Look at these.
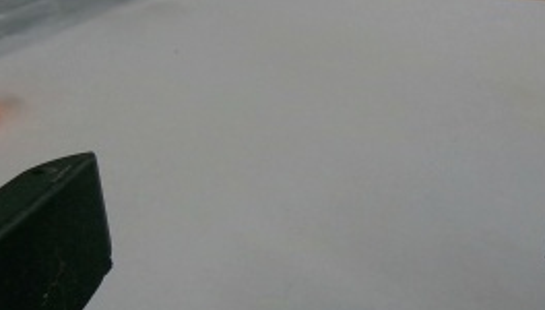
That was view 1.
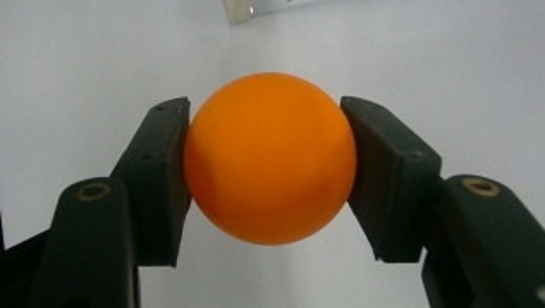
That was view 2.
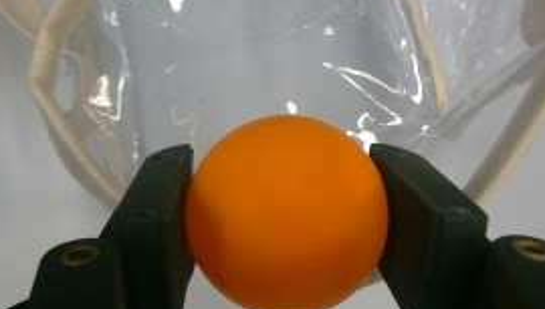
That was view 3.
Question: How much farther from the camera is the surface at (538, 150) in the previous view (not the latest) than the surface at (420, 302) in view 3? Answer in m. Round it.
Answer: 0.13 m

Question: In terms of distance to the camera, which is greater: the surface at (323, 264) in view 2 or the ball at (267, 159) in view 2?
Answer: the surface at (323, 264) in view 2

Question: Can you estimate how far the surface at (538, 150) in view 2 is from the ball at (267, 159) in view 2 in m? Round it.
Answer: 0.19 m

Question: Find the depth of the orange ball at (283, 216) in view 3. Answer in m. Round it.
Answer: 0.08 m

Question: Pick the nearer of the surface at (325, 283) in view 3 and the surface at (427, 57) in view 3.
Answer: the surface at (325, 283) in view 3

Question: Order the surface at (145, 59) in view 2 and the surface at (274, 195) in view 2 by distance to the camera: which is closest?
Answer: the surface at (274, 195) in view 2

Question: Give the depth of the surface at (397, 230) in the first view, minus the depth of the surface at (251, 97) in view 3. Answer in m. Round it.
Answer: -0.15 m

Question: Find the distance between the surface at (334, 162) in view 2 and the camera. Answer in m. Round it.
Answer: 0.09 m

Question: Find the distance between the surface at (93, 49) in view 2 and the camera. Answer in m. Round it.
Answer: 0.22 m

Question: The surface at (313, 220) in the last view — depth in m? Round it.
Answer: 0.08 m

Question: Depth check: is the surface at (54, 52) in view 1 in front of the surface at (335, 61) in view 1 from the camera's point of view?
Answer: no

